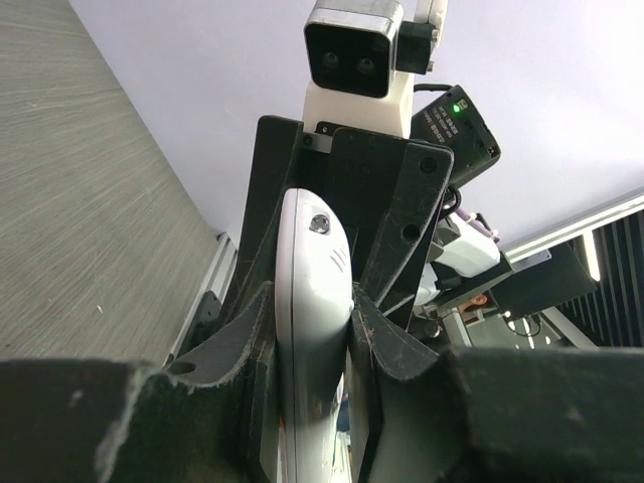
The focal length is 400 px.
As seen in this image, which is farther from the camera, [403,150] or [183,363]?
[403,150]

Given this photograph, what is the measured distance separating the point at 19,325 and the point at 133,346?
0.120 metres

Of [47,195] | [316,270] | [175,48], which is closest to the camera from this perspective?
[316,270]

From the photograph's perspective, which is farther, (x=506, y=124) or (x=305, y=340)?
(x=506, y=124)

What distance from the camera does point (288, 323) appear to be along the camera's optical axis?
9.1 centimetres

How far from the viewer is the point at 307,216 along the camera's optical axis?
10.1 cm

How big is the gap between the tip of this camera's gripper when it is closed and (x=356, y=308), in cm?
3.8

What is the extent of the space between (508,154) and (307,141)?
664mm

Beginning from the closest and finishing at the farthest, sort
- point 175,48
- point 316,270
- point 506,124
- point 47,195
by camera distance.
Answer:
point 316,270
point 47,195
point 175,48
point 506,124

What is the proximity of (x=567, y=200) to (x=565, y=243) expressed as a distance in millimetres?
157

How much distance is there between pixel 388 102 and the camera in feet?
0.661

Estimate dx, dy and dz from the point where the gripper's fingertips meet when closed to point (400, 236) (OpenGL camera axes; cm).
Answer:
(3.9, 2.1, -3.0)

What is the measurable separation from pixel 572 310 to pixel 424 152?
4.560 metres

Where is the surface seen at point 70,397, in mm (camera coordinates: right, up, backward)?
(-20, -12, -32)

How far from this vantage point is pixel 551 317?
3.987 m

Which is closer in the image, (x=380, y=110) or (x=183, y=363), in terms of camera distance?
(x=183, y=363)

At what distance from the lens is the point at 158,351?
1.403 ft

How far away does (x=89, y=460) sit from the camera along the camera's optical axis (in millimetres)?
29

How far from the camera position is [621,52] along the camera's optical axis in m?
0.683

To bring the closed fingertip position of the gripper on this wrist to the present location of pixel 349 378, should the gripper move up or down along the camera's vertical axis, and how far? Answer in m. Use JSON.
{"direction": "down", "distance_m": 0.020}

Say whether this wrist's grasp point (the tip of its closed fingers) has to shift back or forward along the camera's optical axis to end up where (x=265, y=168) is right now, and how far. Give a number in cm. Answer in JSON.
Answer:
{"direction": "forward", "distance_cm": 4.7}

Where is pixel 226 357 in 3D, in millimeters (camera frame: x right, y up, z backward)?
(-19, -23, -79)

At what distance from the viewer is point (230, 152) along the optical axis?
2.310ft

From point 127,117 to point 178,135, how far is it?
0.100 m

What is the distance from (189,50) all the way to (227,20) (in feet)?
0.256

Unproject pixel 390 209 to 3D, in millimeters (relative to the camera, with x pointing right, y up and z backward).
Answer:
(31, 16, -183)

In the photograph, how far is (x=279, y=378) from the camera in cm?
9.8
